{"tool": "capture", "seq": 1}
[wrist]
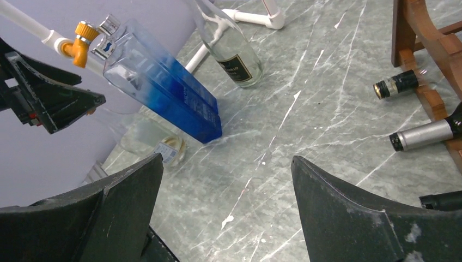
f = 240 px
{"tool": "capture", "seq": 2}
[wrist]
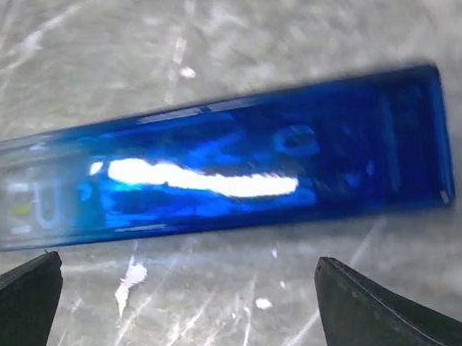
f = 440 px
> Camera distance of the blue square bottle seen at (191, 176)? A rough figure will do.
around 204 millimeters
